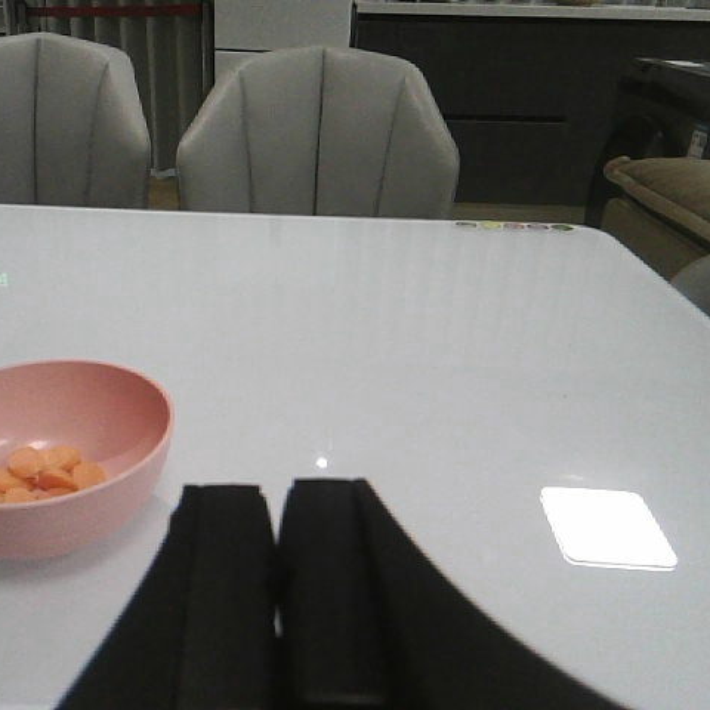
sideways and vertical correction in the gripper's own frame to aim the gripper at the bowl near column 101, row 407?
left by 96 millimetres, down by 114 millimetres

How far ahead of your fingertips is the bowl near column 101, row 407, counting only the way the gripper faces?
281 millimetres

